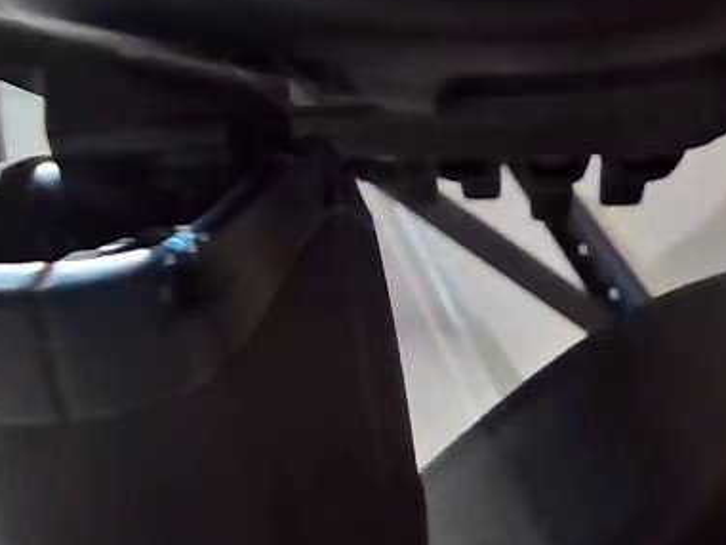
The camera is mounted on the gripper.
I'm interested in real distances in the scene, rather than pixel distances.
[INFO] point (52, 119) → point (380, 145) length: 35 millimetres.
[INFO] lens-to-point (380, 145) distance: 70 millimetres.
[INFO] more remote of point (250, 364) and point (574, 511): Point (574, 511).
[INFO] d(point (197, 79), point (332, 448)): 43 millimetres.
